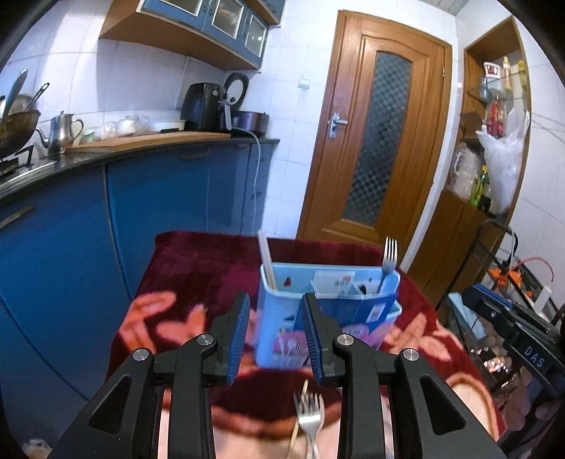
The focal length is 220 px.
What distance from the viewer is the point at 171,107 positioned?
100.1 cm

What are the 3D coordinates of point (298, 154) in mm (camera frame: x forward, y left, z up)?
(1441, -145, 609)

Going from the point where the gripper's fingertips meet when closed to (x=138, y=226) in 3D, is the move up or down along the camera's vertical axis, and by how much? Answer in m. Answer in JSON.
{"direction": "up", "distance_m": 0.080}

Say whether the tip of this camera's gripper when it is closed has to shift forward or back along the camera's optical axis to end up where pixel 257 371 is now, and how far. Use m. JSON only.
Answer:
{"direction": "forward", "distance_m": 0.101}

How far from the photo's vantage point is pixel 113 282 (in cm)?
49.7

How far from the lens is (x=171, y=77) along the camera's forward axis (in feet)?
2.884

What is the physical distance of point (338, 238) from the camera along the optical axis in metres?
1.582

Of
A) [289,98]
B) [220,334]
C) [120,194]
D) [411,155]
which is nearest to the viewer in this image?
[220,334]

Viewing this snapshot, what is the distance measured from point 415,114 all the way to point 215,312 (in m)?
1.571

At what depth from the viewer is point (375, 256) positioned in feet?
1.763

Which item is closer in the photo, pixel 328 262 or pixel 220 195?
pixel 328 262

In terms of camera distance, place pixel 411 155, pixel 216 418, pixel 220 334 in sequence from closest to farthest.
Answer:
pixel 220 334
pixel 216 418
pixel 411 155

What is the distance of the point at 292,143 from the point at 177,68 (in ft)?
3.091

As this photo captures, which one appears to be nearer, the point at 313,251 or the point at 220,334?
the point at 220,334

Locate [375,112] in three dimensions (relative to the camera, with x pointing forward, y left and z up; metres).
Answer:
(1.139, -0.641, 0.843)

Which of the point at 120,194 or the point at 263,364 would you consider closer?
the point at 263,364

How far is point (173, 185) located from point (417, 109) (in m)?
1.494

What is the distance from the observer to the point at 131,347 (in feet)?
0.728

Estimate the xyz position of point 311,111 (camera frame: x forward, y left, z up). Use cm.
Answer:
(128.1, -22.7, 88.2)

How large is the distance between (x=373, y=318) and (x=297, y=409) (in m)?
0.135

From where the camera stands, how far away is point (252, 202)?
1414 mm

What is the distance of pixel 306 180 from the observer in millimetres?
1505

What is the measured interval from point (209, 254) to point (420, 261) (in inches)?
53.25

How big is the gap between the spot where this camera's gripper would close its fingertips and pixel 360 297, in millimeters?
116

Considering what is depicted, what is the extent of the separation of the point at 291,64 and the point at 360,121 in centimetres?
64.0

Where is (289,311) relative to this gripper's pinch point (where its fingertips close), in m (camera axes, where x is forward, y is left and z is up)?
(0.076, -0.012, -0.034)

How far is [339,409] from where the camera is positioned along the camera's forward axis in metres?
0.193
